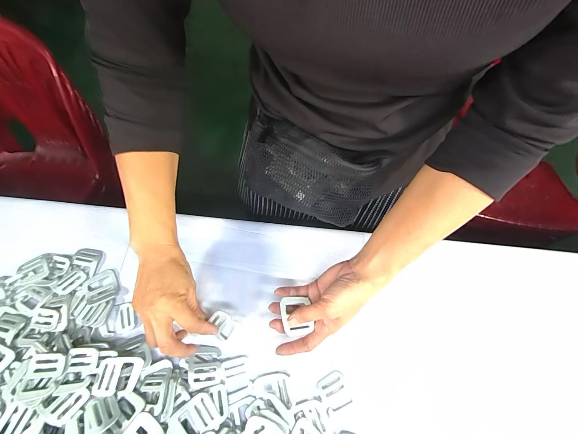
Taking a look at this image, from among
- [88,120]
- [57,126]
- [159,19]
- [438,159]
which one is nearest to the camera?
[159,19]

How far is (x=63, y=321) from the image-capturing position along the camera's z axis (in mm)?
327

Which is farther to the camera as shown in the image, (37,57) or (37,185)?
(37,185)

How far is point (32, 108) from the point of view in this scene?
2.346 ft

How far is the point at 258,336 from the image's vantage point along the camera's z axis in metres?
0.34

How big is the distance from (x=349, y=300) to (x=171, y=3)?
33.2 centimetres

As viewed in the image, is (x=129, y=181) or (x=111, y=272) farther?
(x=111, y=272)

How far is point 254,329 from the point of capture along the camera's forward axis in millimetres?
348

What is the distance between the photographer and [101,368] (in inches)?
11.69

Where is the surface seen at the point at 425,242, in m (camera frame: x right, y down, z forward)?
(0.143, 0.026, 0.265)

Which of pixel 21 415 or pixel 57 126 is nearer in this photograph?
pixel 21 415

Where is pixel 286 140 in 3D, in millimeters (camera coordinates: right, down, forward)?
(-2, -92, 304)

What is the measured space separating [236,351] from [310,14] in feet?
1.18

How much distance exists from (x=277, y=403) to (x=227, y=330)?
0.10 metres

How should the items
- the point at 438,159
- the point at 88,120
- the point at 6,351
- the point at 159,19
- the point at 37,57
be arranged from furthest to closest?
the point at 88,120 → the point at 37,57 → the point at 6,351 → the point at 438,159 → the point at 159,19

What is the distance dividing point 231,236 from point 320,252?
0.14m

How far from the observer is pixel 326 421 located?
30.1cm

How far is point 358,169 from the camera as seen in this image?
0.939 ft

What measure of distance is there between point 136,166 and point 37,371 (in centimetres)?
26.0

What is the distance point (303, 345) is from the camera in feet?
1.03

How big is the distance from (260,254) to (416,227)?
22.4 centimetres

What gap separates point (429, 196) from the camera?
0.861 feet

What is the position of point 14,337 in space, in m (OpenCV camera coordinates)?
(-0.344, 0.151, 0.316)
